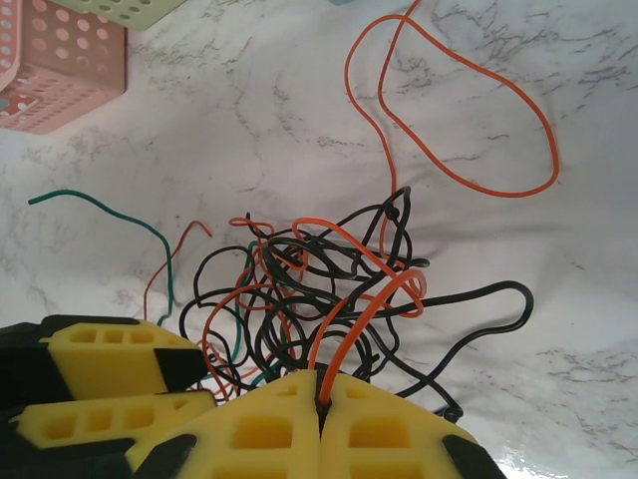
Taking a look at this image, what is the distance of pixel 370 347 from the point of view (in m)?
0.20

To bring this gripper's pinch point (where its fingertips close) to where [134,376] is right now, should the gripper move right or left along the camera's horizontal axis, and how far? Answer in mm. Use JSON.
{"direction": "left", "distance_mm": 82}

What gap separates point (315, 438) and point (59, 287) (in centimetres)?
46.2

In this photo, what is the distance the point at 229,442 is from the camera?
65mm

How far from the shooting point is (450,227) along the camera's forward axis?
17.8 centimetres

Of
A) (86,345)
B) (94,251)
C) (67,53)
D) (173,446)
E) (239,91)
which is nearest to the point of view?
(173,446)

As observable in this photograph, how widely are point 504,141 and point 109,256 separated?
341 mm

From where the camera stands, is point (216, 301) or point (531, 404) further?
point (216, 301)

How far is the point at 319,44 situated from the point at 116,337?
189 millimetres

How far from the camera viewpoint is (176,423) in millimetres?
139

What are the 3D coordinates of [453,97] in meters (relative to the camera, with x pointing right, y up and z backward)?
(0.061, 0.066, -0.179)

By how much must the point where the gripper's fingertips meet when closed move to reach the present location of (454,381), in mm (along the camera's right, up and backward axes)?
(60, -27, -82)

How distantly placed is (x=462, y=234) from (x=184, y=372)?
0.14 metres

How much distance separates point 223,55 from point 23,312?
0.43 meters

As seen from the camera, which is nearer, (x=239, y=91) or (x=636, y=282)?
(x=636, y=282)

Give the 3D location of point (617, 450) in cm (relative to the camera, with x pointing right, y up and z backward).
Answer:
(10.7, -7.5, -14.0)

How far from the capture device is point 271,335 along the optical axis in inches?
8.79

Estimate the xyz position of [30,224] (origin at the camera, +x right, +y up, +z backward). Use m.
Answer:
(-0.357, 0.023, -0.483)

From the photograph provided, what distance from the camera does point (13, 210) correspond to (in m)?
0.52

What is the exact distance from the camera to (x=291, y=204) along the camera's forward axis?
0.23 meters

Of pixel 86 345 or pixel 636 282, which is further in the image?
pixel 86 345

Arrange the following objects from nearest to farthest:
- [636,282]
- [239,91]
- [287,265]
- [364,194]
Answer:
[636,282]
[364,194]
[287,265]
[239,91]

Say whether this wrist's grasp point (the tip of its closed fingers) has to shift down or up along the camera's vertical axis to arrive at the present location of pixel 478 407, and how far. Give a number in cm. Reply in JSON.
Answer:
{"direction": "down", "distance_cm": 3.5}

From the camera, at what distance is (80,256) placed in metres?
0.40

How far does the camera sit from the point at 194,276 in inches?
11.27

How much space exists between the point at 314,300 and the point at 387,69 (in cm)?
12.6

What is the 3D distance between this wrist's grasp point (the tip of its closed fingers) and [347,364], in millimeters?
119
